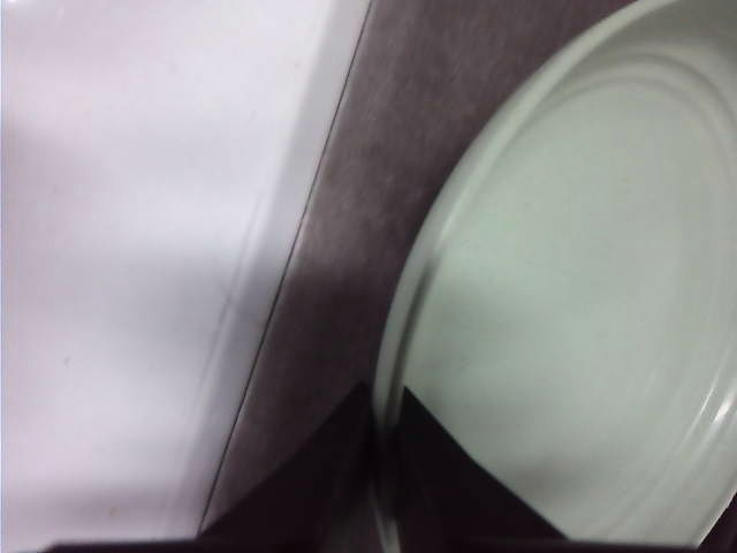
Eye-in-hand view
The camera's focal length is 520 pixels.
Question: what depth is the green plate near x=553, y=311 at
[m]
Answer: 0.153 metres

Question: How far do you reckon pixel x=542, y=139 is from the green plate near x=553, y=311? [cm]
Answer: 5.0 centimetres

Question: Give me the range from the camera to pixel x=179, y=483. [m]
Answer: 0.169 metres

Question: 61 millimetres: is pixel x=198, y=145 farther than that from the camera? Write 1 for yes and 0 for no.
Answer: 1

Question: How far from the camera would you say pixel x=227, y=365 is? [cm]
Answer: 16.7 centimetres

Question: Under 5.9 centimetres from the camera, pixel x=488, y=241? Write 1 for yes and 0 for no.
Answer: 0

